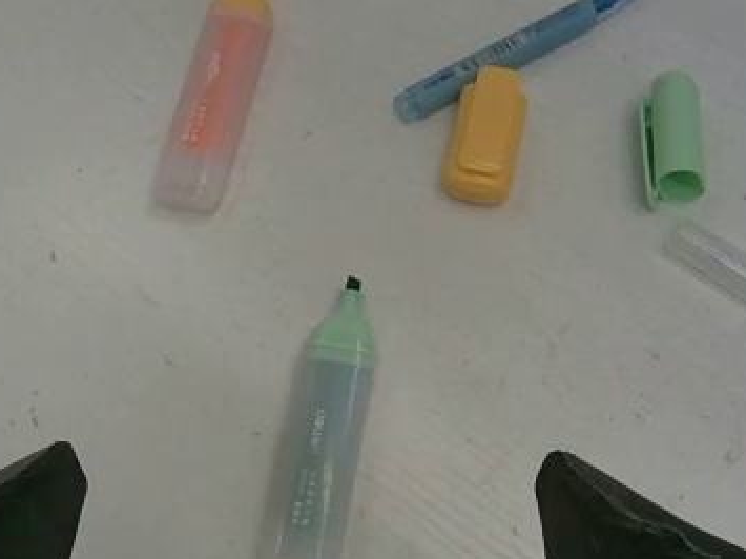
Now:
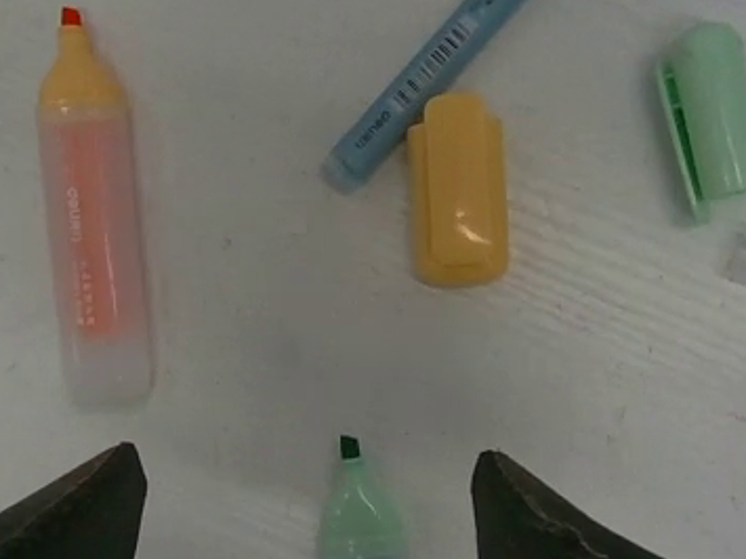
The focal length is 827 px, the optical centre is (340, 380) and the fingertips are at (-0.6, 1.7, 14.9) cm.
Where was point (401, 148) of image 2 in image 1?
[453, 105]
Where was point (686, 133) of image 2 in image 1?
[651, 142]
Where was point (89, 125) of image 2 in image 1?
[243, 21]
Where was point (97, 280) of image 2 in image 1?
[210, 114]
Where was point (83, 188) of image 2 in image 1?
[224, 55]
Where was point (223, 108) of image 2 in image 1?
[337, 50]
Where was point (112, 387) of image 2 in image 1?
[187, 194]
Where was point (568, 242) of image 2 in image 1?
[553, 201]
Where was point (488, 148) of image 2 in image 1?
[515, 111]
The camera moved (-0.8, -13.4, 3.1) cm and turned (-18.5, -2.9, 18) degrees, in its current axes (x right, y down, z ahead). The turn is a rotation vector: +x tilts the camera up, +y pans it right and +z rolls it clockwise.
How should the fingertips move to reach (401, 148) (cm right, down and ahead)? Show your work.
Same point in image 1: (453, 105)
Lens distortion: small
Without the rotation = (453, 105) rotated by (18.5, 2.9, -18) degrees = (365, -275)
Shift in y = -275 - 148 = -423 px
Pixels from centre = -275 - 380 = -655 px
Depth = (focal length * move down - pixels from centre * move ahead) / shift = (827 * (-13.4) - (-655) * 3.1) / (-423) = (-11081.8 - (-2030.5)) / (-423) = -9051.3 / (-423) = 21.4 cm
Right of the camera = (x - centre x) * depth / focal length = (401 - 340) * 21.4 / 827 = 1.6 cm
Down from the camera = (y - centre y) * depth / focal length = (148 - 380) * 21.4 / 827 = -6.0 cm
Offset = (right, down, depth) - fingertips = (1.6, -6.0, 21.4) - (-0.6, 1.7, 14.9) = (2.2, -7.7, 6.5) cm
Between the fingers? no
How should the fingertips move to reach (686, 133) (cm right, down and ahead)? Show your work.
Same point in image 1: (651, 142)
Lens distortion: small
Without the rotation = (651, 142) rotated by (18.5, 2.9, -18) degrees = (608, -313)
Shift in y = -313 - 133 = -446 px
Pixels from centre = -313 - 380 = -693 px
Depth = (focal length * move down - pixels from centre * move ahead) / shift = (827 * (-13.4) - (-693) * 3.1) / (-446) = (-11081.8 - (-2148.3)) / (-446) = -8933.5 / (-446) = 20.0 cm
Right of the camera = (x - centre x) * depth / focal length = (686 - 340) * 20.0 / 827 = 8.4 cm
Down from the camera = (y - centre y) * depth / focal length = (133 - 380) * 20.0 / 827 = -6.0 cm
Offset = (right, down, depth) - fingertips = (8.4, -6.0, 20.0) - (-0.6, 1.7, 14.9) = (9.0, -7.7, 5.1) cm
Between the fingers? no
